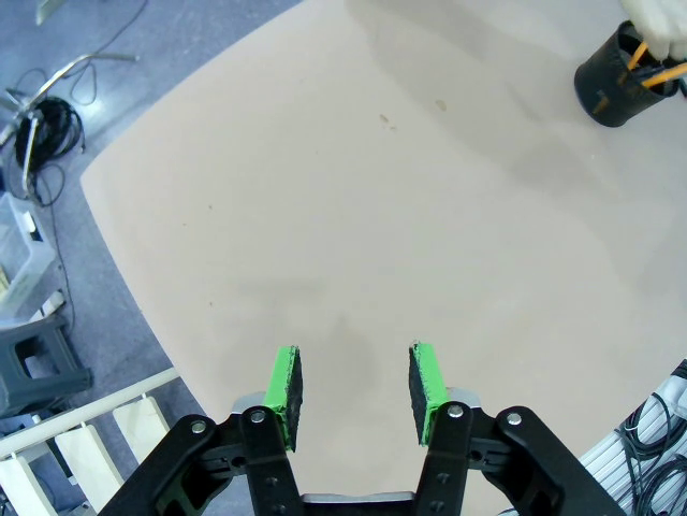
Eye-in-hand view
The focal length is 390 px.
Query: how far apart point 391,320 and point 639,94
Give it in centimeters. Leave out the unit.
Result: 32
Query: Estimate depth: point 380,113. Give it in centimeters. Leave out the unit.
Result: 36
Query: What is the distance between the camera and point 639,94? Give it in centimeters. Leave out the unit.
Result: 25
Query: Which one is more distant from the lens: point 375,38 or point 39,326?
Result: point 39,326
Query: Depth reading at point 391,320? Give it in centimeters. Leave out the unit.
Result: 36
